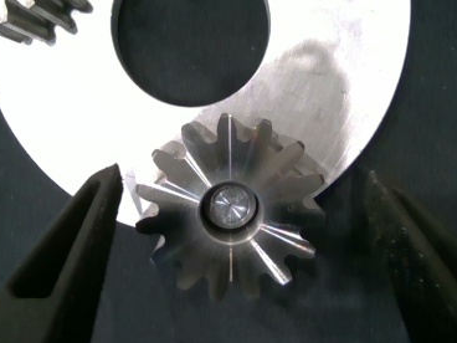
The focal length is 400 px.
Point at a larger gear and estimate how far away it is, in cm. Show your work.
Location: (232, 208)
Endpoints: (152, 207), (318, 207)
Apparent size = 318 − 152 = 166 px
True size ≈ 4.6 cm
Distance = focal length × true size / apparent size = 400 × 4.6 / 166 = 11.1 cm
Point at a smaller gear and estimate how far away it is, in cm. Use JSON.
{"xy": [15, 3], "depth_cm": 10.6}
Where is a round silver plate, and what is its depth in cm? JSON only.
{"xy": [87, 121], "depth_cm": 13.7}
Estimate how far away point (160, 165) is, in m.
0.11
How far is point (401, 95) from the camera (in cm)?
13.8
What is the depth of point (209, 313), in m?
0.15
